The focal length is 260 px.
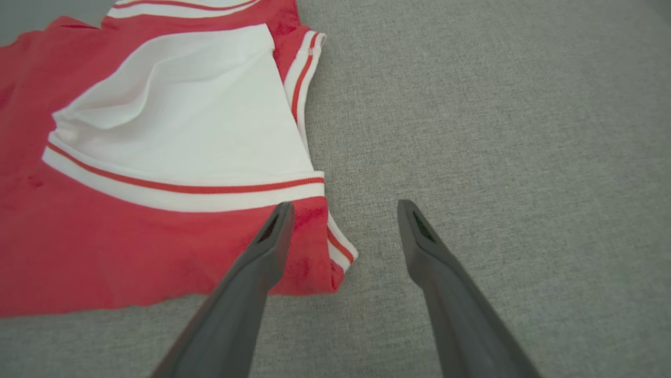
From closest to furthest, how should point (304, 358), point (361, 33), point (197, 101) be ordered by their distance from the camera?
point (304, 358)
point (197, 101)
point (361, 33)

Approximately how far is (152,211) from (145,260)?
2.5 cm

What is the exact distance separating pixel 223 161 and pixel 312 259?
7.2 centimetres

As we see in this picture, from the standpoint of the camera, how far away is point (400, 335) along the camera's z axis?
0.12 m

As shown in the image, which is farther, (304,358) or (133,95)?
(133,95)

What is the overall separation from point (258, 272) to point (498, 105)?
0.17m

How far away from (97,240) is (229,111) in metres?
0.10

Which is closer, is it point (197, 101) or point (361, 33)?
point (197, 101)

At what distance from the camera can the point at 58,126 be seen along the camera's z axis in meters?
0.14

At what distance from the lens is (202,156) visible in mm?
143

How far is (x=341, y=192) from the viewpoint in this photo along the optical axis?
14.0 cm

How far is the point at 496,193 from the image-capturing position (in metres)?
0.14

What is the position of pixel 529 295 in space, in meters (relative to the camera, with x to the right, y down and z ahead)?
(0.092, 0.051, 0.120)

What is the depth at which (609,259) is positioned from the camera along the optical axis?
12.4 cm

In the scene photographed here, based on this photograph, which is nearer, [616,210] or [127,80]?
[616,210]

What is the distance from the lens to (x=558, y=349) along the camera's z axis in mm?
112

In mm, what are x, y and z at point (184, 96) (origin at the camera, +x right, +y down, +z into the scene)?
(-93, -56, 158)

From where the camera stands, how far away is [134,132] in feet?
0.48

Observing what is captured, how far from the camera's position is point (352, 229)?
13.3cm

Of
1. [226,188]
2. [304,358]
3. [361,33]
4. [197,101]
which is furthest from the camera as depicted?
[361,33]

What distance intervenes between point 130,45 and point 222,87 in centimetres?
9.5

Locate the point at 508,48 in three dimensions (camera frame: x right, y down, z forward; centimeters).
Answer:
(12.2, -9.8, 17.8)

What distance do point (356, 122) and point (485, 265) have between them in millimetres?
104
